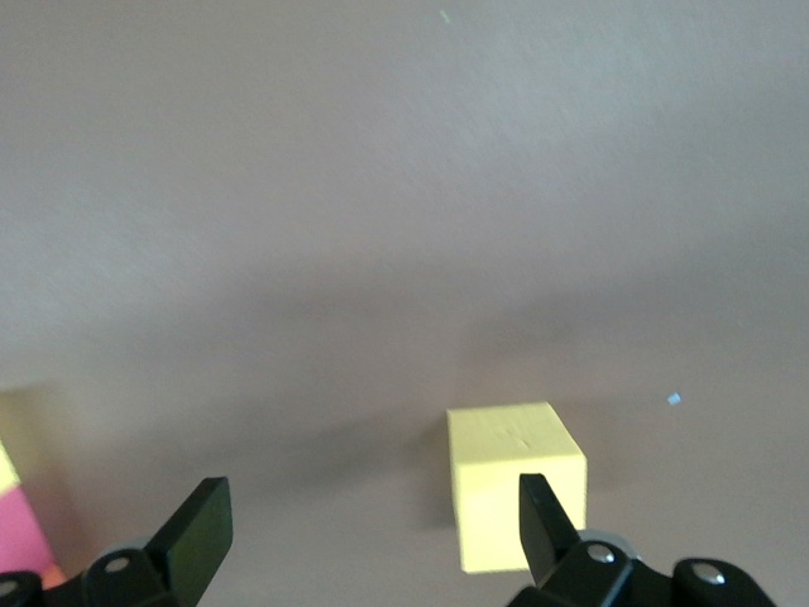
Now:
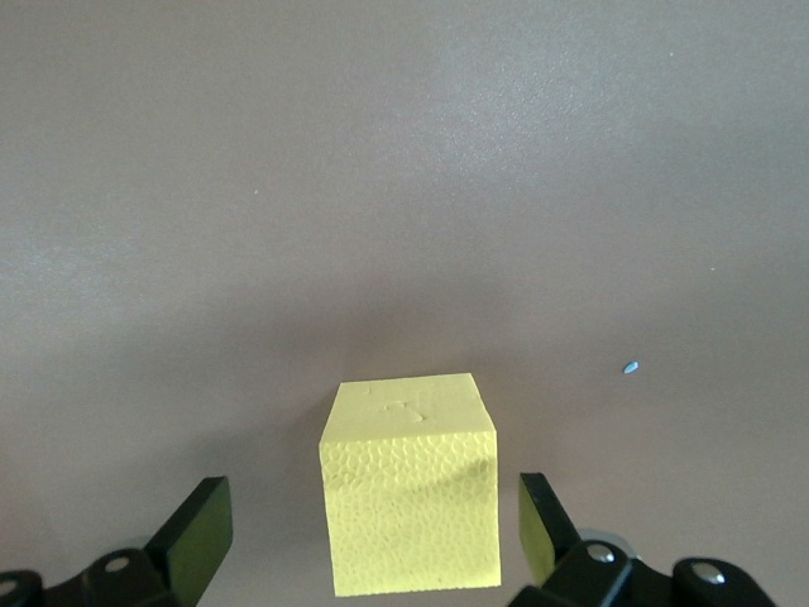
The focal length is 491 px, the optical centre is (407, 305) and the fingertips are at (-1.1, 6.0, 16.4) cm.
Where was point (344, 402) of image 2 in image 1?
[458, 429]
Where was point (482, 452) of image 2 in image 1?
[576, 470]
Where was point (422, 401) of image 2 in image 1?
[520, 429]
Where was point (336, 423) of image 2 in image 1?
[461, 447]
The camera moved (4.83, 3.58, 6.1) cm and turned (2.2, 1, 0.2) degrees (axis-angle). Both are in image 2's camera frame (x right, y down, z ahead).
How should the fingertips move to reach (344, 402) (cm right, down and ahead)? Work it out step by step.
Same point in image 1: (458, 429)
Lens distortion: small
With the camera's turn undone = (458, 429) rotated by (-2.2, -1, -0.2) degrees = (450, 449)
Parallax in x = 450 - 344 = 106 px
Pixels from centre = 450 - 407 = 43 px
Depth = (focal length * move right - pixels from centre * move ahead) / parallax = (491 * 4.83 - 43 * 6.1) / 106 = (2371.53 - 262.3) / 106 = 2109.23 / 106 = 19.9 cm
Right of the camera = (x - centre x) * depth / focal length = (344 - 407) * 19.9 / 491 = -2.6 cm
Down from the camera = (y - centre y) * depth / focal length = (402 - 305) * 19.9 / 491 = 3.9 cm
Offset = (right, down, depth) - fingertips = (-2.6, 3.9, 19.9) - (-1.1, 6.0, 16.4) = (-1.5, -2.1, 3.5) cm
Is that point where the fingertips would close? no
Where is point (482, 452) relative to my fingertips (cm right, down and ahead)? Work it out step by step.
Same point in image 1: (576, 470)
Lens distortion: small
With the camera's turn undone = (576, 470) rotated by (-2.2, -1, -0.2) degrees = (569, 490)
Parallax in x = 569 - 482 = 87 px
Pixels from centre = 569 - 407 = 162 px
Depth = (focal length * move right - pixels from centre * move ahead) / parallax = (491 * 4.83 - 162 * 6.1) / 87 = (2371.53 - 988.2) / 87 = 1383.33 / 87 = 15.9 cm
Right of the camera = (x - centre x) * depth / focal length = (482 - 407) * 15.9 / 491 = 2.4 cm
Down from the camera = (y - centre y) * depth / focal length = (452 - 305) * 15.9 / 491 = 4.8 cm
Offset = (right, down, depth) - fingertips = (2.4, 4.8, 15.9) - (-1.1, 6.0, 16.4) = (3.5, -1.2, -0.5) cm
Is that point where the fingertips would close? maybe
